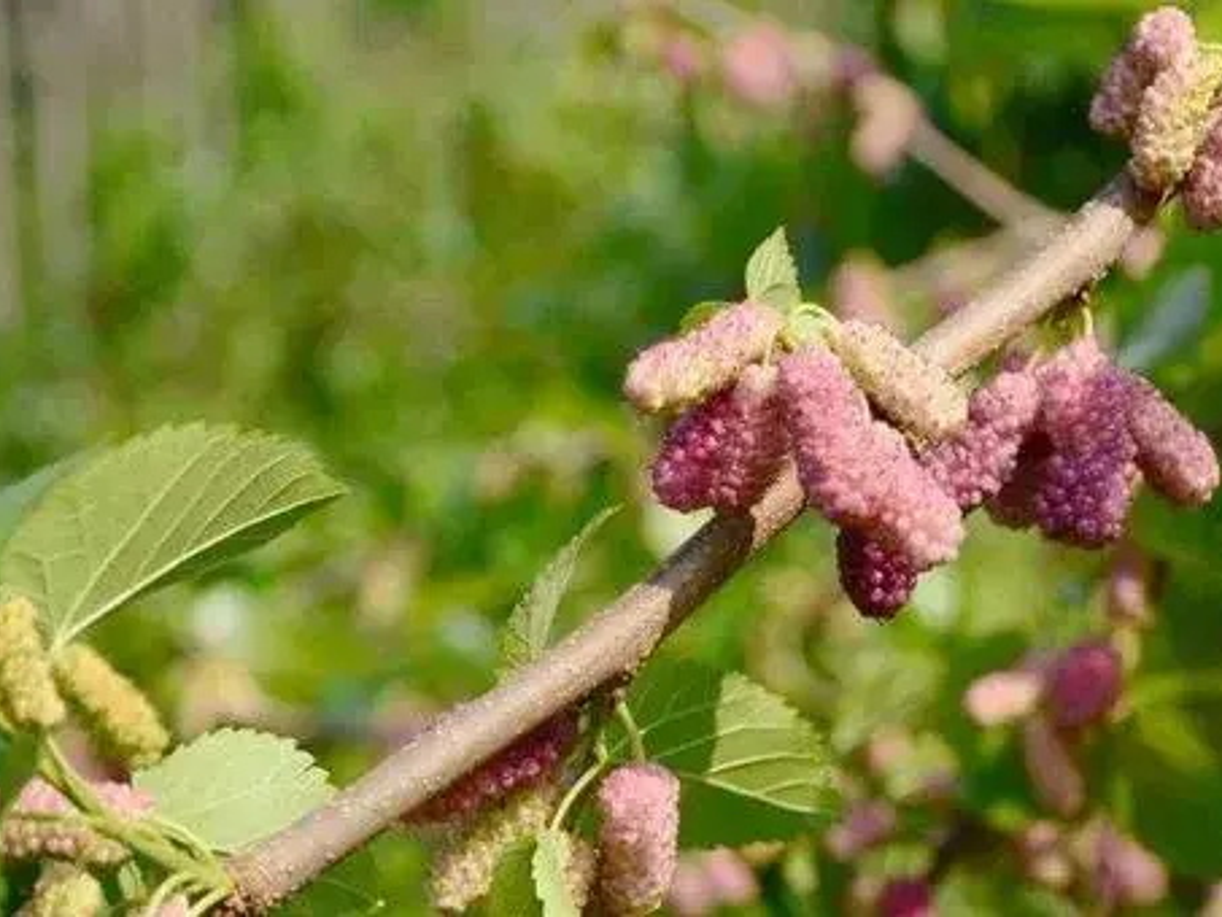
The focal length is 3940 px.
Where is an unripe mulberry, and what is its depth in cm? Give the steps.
Position in the image: (864, 465)
Endpoints: (783, 360), (940, 562)
Apparent size = sqrt((940 - 783)**2 + (562 - 360)**2) = 256 px
Actual size ~ 2.8 cm
Distance from the camera = focal length * actual size / apparent size = 3940 * 2.8 / 256 = 43.1 cm
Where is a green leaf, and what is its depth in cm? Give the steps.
Position in the image: (157, 519)
Endpoints: (1, 581), (311, 457)
Apparent size = sqrt((311 - 1)**2 + (581 - 457)**2) = 334 px
Actual size ~ 3.8 cm
Distance from the camera = focal length * actual size / apparent size = 3940 * 3.8 / 334 = 44.8 cm
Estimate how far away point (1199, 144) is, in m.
0.47
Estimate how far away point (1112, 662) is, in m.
0.67
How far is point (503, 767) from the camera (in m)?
0.45
